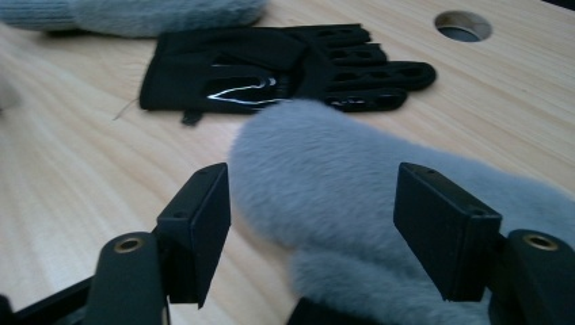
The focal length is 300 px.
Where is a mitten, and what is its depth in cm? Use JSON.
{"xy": [128, 18], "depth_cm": 25.2}
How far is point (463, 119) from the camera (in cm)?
20.8
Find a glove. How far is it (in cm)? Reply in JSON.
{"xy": [233, 71], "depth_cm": 22.2}
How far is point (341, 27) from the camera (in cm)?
25.5
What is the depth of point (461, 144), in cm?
19.7
